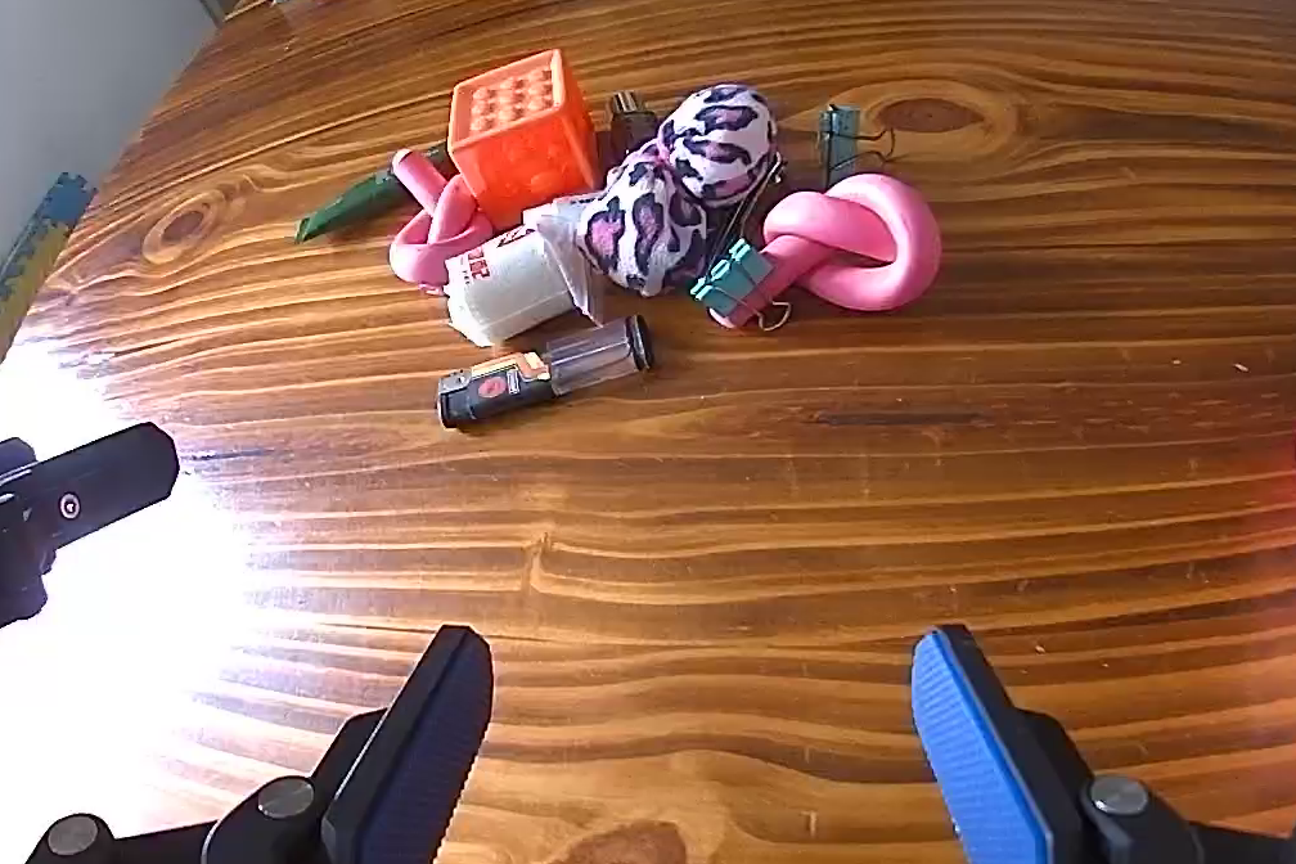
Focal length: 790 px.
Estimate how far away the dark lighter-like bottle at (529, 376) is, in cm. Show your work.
Physical size ≈ 8.3 cm
Edges: (437, 407), (650, 337)
Size in the image = √((650 − 437)² + (407 − 337)²) = 224 px
Depth = focal length × physical size ÷ size in the image = 790 × 8.3 ÷ 224 = 29.3 cm
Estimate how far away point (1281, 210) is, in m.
0.26
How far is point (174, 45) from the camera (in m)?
1.37
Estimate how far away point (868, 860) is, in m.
0.19
